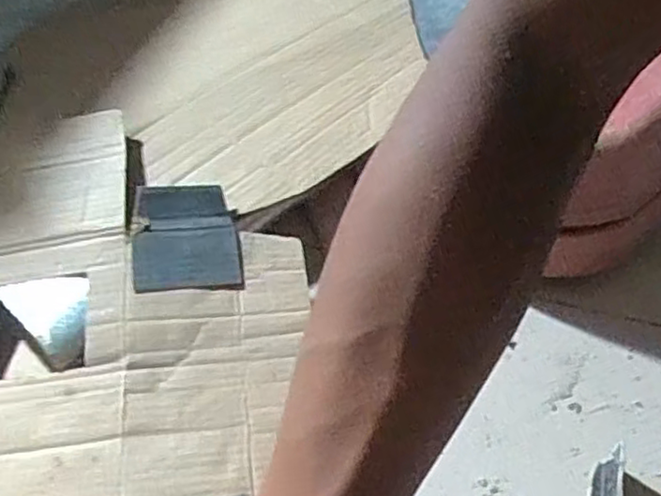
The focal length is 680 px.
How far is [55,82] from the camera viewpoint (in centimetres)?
92.8

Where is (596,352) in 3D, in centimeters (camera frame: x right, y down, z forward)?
(20.2, 7.9, 52.3)

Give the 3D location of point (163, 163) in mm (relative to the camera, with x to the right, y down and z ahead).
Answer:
(-147, -74, 598)

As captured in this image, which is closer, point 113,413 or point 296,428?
point 296,428

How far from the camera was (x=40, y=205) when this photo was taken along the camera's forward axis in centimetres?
56.2

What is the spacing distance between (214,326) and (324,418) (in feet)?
0.93

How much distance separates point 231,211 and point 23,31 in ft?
1.61

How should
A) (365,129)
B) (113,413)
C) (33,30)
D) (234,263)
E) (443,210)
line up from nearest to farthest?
(443,210) → (113,413) → (234,263) → (365,129) → (33,30)

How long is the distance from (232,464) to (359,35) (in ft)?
1.53

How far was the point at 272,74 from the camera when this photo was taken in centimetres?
66.7

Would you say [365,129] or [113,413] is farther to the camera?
[365,129]

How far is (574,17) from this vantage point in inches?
9.04

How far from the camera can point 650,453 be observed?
1.524 feet

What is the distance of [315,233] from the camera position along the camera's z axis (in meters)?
0.62

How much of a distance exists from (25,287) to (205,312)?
0.14 metres

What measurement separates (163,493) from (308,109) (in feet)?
1.22

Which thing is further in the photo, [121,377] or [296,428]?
[121,377]

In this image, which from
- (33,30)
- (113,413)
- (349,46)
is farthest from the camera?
(33,30)

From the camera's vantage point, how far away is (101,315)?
0.51m

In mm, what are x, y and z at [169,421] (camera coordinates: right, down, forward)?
(-112, 120, 471)

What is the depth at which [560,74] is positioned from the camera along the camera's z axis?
0.801 ft

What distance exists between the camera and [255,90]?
0.65 meters

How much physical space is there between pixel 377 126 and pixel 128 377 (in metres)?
0.32
